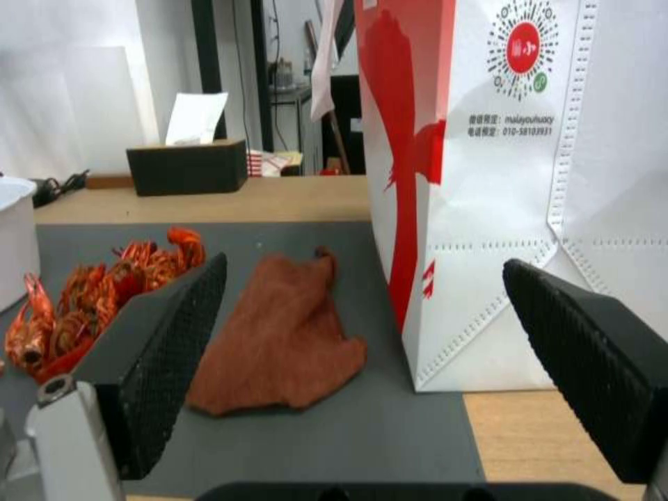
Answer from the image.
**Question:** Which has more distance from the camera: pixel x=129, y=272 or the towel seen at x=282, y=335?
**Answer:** pixel x=129, y=272

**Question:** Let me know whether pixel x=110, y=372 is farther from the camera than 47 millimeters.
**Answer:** yes

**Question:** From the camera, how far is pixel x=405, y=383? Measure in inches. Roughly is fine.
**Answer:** 11 inches

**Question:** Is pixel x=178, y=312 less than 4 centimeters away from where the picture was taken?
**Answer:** no

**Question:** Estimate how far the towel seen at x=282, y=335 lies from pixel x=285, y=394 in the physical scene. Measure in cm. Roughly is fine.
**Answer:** 4 centimeters

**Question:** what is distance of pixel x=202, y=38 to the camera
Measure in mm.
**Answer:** 884 millimeters

